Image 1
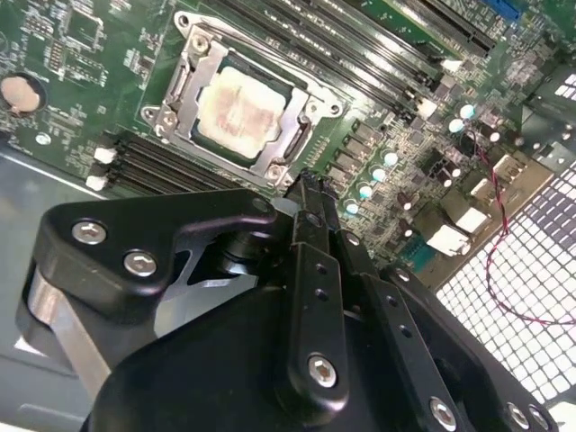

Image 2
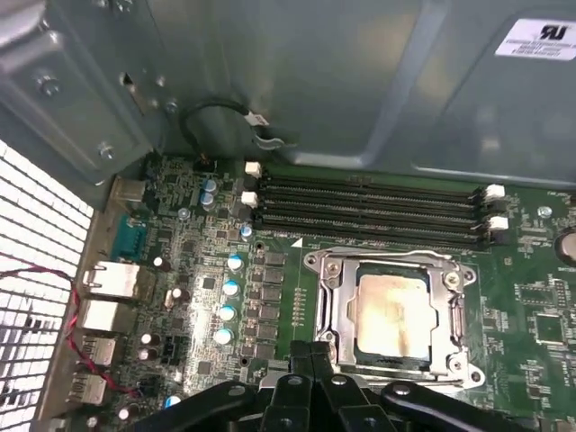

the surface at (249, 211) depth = 20.4 centimetres
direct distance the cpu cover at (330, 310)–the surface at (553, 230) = 15.1 centimetres
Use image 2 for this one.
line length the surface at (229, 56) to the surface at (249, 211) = 8.3 centimetres
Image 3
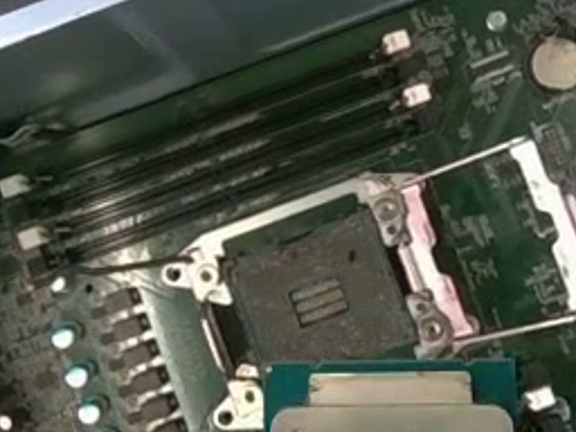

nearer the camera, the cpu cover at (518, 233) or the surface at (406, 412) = the surface at (406, 412)
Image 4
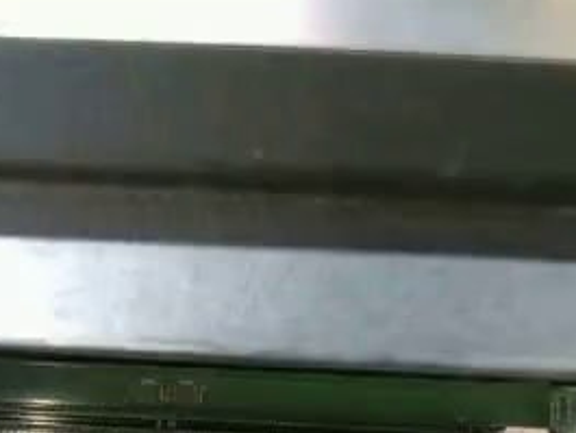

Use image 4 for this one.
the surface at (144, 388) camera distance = 19.4 centimetres
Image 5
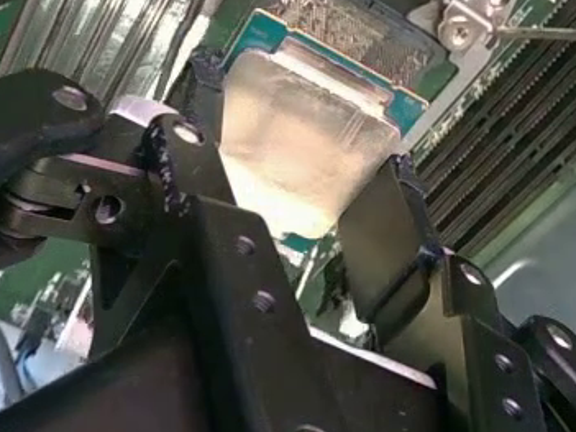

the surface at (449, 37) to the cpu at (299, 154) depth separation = 2.3 centimetres
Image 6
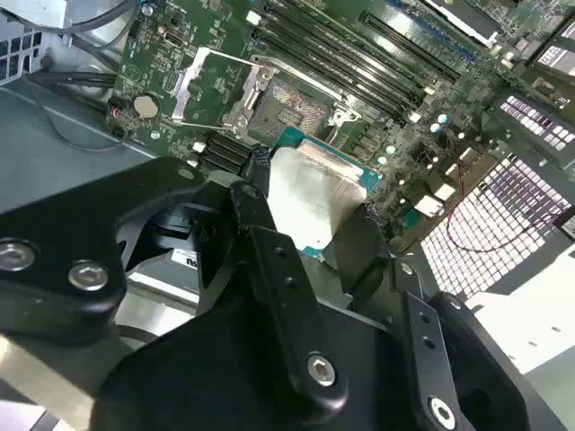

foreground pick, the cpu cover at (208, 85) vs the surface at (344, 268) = the surface at (344, 268)
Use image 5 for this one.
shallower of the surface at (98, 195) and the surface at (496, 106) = the surface at (98, 195)
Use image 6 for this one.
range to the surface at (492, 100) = 29.8 centimetres
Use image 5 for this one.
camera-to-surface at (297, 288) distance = 23.0 centimetres
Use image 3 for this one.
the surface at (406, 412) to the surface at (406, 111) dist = 18.2 centimetres
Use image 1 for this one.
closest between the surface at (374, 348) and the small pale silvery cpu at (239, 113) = the surface at (374, 348)
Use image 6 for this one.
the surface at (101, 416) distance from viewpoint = 4.9 centimetres
